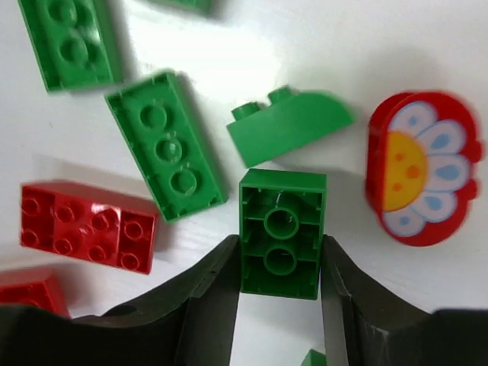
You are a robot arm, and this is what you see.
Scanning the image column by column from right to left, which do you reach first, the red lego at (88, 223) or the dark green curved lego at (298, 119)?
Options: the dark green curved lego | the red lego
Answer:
the dark green curved lego
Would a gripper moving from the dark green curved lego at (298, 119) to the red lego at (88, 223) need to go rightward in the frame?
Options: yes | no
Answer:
no
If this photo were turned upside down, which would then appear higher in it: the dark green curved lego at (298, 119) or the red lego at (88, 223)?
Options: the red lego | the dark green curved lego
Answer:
the red lego
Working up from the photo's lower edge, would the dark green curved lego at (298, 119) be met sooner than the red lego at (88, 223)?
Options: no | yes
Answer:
no
